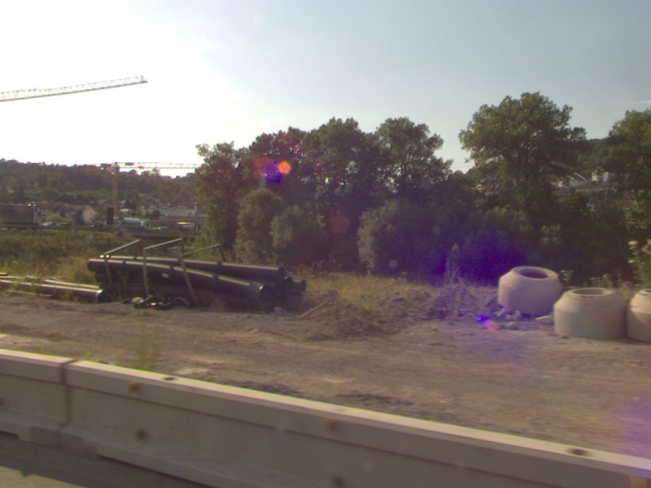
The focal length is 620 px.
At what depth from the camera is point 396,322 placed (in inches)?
464

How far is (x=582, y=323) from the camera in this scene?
33.9ft

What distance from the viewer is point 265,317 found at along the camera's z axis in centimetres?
1302

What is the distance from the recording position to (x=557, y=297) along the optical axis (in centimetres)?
1211

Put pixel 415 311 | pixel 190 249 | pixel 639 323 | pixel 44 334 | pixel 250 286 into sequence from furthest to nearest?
pixel 190 249, pixel 250 286, pixel 415 311, pixel 44 334, pixel 639 323

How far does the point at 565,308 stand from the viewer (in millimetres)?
10661

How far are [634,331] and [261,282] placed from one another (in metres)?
7.97

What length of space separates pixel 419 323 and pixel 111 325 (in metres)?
5.83

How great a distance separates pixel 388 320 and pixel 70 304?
837 cm

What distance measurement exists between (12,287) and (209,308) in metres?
7.54

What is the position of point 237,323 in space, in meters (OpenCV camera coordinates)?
(-1.63, 1.43, 11.98)

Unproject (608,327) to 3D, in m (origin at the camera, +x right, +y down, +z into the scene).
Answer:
(4.76, 1.35, 10.19)

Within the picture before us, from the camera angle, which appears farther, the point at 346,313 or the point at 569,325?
the point at 346,313

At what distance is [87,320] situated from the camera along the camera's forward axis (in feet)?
41.2

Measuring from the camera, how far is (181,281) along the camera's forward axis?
15636 millimetres

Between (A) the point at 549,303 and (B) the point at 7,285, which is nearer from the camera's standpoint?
(A) the point at 549,303

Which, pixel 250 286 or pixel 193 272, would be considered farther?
pixel 193 272

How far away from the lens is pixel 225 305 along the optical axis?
48.0 ft

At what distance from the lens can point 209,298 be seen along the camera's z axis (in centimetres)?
1514

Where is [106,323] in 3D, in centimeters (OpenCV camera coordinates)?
(-411, 143, 1221)

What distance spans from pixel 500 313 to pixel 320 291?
4.54 metres

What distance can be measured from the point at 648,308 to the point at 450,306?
4.07 m

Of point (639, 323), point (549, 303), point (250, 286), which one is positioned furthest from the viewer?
point (250, 286)
